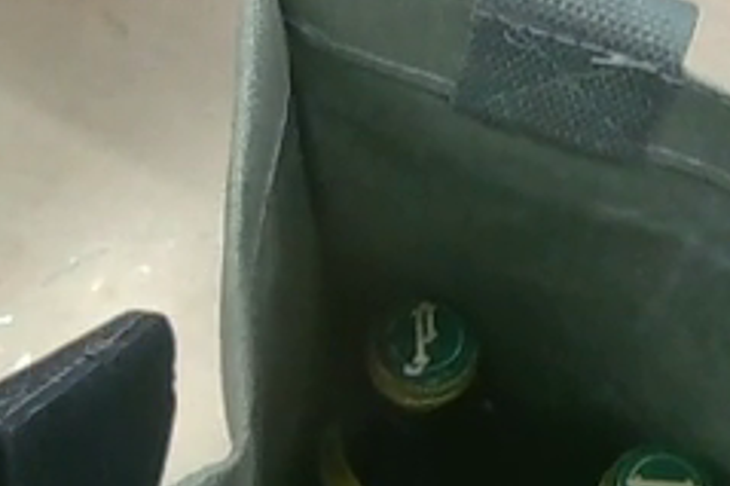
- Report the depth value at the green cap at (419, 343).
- 303 mm
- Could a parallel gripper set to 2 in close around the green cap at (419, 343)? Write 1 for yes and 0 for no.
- 1
